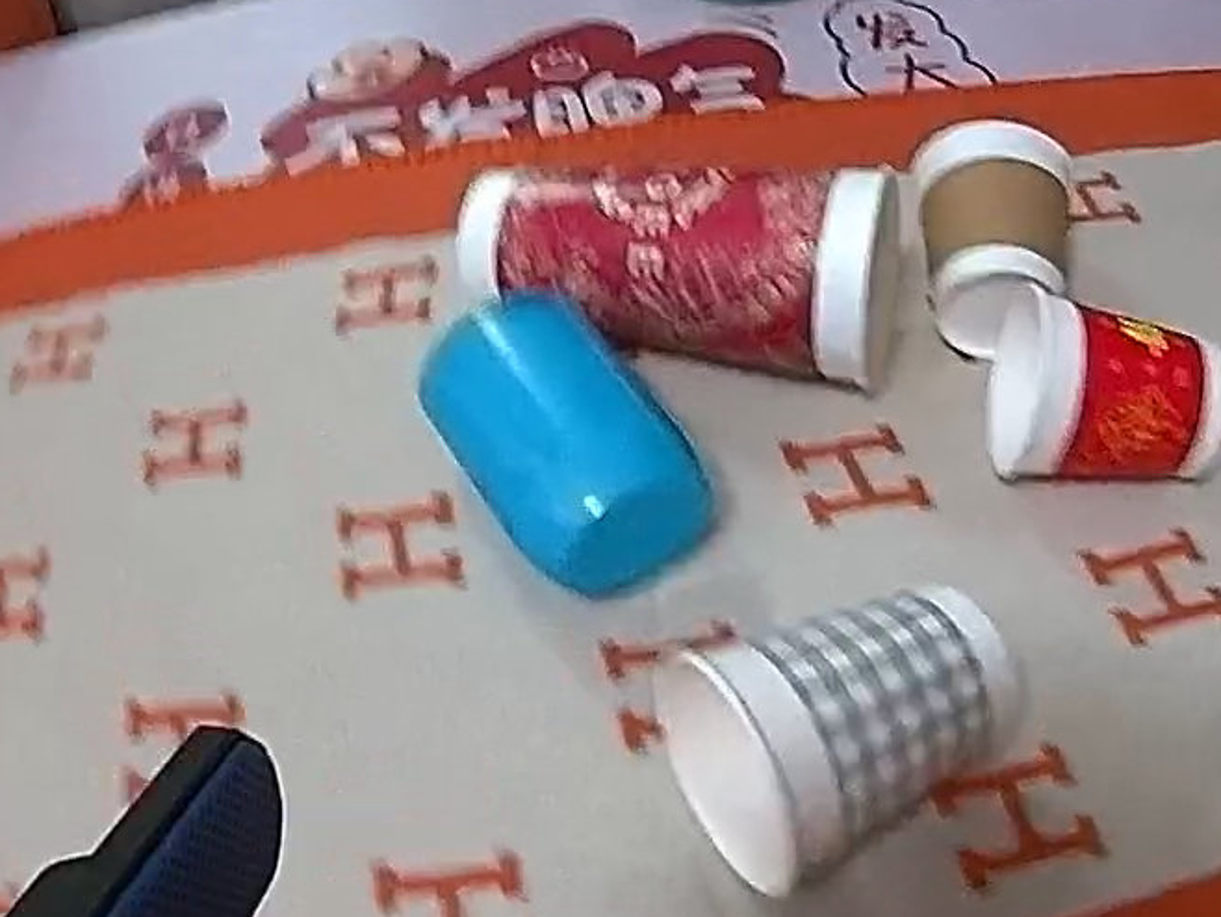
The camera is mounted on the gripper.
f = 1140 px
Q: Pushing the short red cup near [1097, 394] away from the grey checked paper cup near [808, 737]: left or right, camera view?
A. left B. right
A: B.
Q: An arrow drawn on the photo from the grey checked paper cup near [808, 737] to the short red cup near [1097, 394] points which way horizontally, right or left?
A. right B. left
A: A.
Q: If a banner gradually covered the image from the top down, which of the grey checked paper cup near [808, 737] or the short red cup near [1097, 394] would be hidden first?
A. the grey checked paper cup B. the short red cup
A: B.
